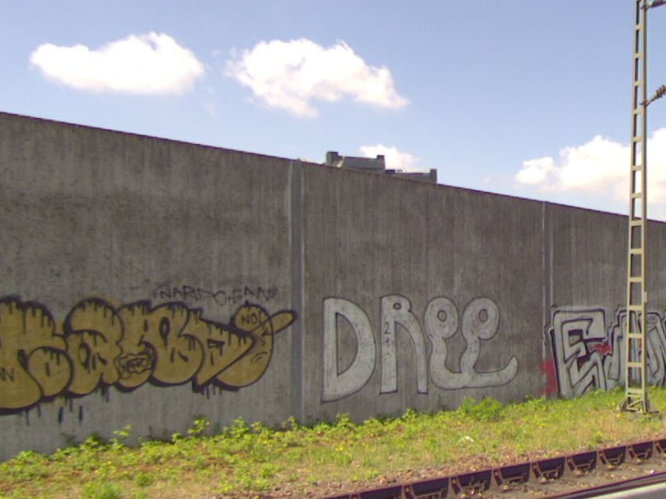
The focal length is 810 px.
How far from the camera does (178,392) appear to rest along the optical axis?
11.5 metres

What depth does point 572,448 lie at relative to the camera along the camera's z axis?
10.3 m

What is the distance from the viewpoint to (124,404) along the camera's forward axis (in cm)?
1110

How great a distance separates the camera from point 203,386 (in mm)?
11700

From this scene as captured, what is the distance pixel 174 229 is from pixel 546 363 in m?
8.09

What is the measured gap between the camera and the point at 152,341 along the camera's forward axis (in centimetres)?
1140

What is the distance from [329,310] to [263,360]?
55.1 inches

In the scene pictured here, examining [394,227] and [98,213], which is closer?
[98,213]

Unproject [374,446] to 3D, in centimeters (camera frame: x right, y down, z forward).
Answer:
(57, 257, 1089)

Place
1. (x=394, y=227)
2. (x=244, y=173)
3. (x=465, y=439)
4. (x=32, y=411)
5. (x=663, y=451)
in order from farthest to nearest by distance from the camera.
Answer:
(x=394, y=227) → (x=244, y=173) → (x=465, y=439) → (x=32, y=411) → (x=663, y=451)

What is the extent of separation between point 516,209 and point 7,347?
368 inches

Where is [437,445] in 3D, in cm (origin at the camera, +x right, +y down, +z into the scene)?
(131, 237, 998)

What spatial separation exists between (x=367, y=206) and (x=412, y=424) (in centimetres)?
358

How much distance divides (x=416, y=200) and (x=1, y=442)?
7390 millimetres

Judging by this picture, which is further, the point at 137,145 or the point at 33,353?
the point at 137,145

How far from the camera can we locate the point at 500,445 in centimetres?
1080

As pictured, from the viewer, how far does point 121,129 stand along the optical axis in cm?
1134

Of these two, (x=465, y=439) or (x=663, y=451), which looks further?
(x=465, y=439)

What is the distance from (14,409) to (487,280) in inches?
330

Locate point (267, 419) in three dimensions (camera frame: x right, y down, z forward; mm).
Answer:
(-947, 2453, 12246)

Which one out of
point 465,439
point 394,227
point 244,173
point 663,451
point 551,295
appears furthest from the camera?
point 551,295

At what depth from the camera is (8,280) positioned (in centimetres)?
1046

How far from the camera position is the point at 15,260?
10534mm
